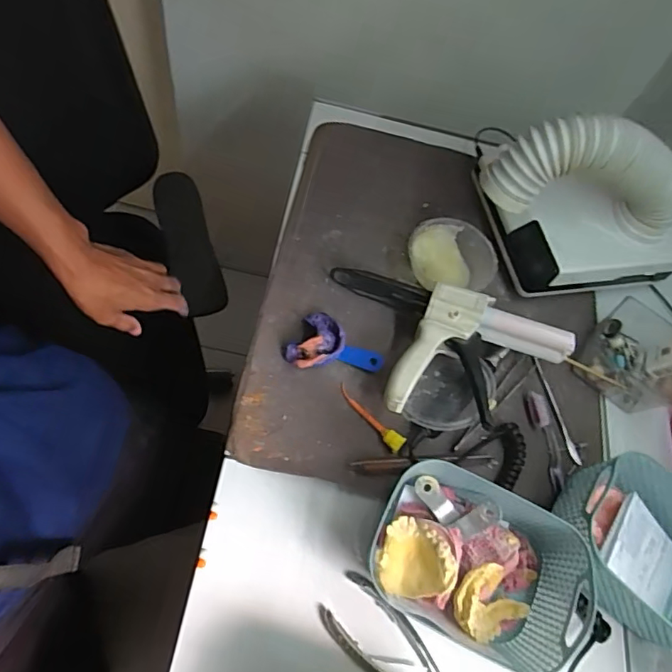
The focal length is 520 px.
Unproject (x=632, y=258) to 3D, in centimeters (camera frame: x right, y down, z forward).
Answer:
(33.8, -8.8, 58.5)

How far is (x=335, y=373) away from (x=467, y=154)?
1.234 ft

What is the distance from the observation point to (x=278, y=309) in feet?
1.842

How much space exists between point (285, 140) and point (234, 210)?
8.31 inches

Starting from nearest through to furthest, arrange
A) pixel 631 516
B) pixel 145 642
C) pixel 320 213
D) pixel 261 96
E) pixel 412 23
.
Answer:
pixel 631 516 < pixel 320 213 < pixel 412 23 < pixel 261 96 < pixel 145 642

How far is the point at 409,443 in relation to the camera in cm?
51.4

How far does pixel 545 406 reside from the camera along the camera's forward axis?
55.2 cm

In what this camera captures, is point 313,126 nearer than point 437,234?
No

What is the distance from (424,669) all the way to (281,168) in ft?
2.956

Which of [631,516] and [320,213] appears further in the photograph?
[320,213]

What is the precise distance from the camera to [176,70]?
95.3 centimetres

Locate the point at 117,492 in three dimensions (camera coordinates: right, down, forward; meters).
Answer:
(-0.250, 0.179, 0.604)

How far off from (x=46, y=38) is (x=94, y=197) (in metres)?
0.203

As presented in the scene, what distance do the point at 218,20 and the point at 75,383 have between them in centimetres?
67.0

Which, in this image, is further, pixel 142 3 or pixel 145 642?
pixel 145 642

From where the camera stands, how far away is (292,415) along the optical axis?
20.50 inches

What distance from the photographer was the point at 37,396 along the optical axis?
445 millimetres

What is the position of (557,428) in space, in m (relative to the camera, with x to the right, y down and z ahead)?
(0.236, 0.099, 0.548)

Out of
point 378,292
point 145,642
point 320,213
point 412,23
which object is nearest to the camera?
point 378,292

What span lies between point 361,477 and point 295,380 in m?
0.118

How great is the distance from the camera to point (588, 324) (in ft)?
2.058

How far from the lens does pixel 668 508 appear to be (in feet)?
1.569

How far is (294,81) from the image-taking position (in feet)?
2.998
